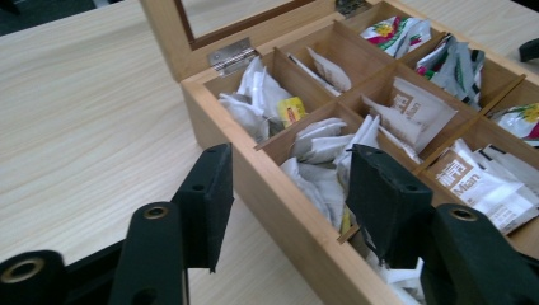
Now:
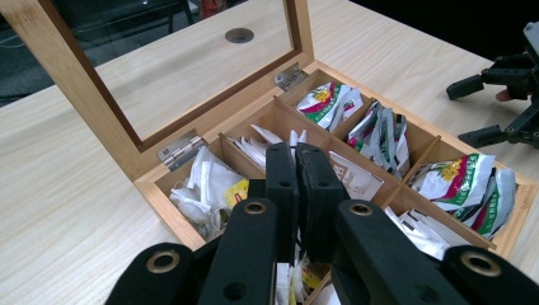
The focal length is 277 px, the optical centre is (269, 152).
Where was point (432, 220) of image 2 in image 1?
[512, 158]
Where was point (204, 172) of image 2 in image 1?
[256, 81]
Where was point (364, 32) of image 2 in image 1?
out of view
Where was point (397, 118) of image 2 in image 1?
[472, 55]
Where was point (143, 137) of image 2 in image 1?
[196, 34]
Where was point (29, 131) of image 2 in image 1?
[71, 47]
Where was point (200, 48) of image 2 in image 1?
out of view
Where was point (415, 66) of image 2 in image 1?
[480, 25]
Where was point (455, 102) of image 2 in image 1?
[527, 64]
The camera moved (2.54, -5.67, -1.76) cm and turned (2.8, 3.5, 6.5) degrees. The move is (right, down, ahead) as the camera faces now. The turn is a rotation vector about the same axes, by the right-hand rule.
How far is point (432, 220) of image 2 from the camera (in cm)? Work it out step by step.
In image 1: (512, 158)
Lens distortion: small
Without the rotation = (512, 158) rotated by (-2.8, -3.5, -6.5) degrees = (483, 146)
Parallax in y = 146 - 220 = -74 px
Pixels from centre = 146 - 152 = -6 px
Depth = (focal length · move down - pixels from centre · move ahead) / parallax = (277 · (-5.67) - (-6) · (-1.76)) / (-74) = (-1570.59 - 10.56) / (-74) = -1581.15 / (-74) = 21.4 cm
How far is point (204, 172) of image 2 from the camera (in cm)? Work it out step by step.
In image 1: (256, 81)
Lens distortion: small
Without the rotation = (256, 81) rotated by (-2.8, -3.5, -6.5) degrees = (232, 98)
Parallax in y = 98 - 172 = -74 px
Pixels from centre = 98 - 152 = -54 px
Depth = (focal length · move down - pixels from centre · move ahead) / parallax = (277 · (-5.67) - (-54) · (-1.76)) / (-74) = (-1570.59 - 95.04) / (-74) = -1665.63 / (-74) = 22.5 cm
